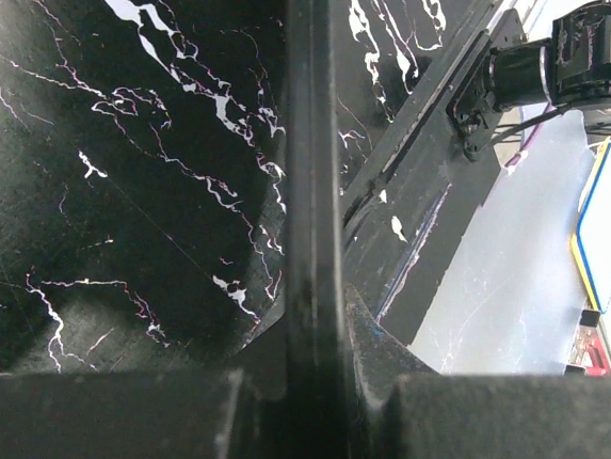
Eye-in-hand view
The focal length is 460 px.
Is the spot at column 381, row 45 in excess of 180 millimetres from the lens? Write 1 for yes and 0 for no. 1
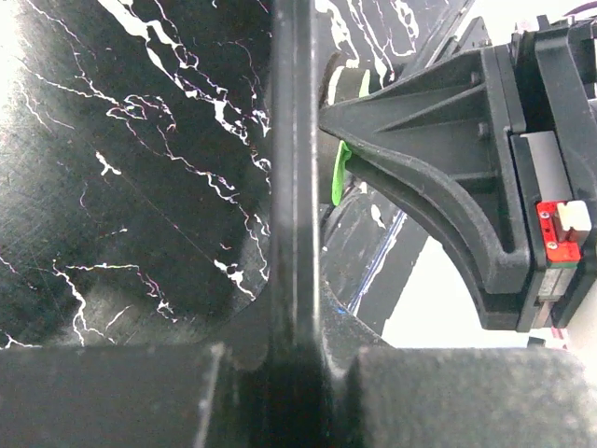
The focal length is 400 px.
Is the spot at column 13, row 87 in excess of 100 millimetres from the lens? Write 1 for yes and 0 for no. 1
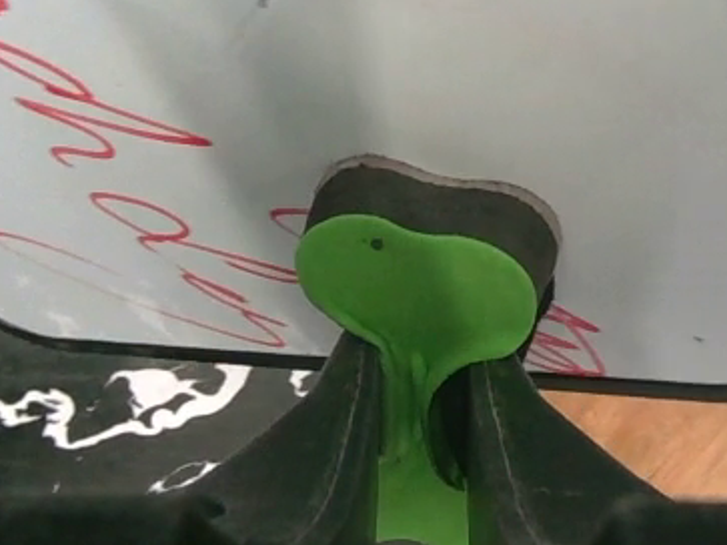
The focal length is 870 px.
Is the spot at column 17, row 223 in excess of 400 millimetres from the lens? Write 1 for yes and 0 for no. 0
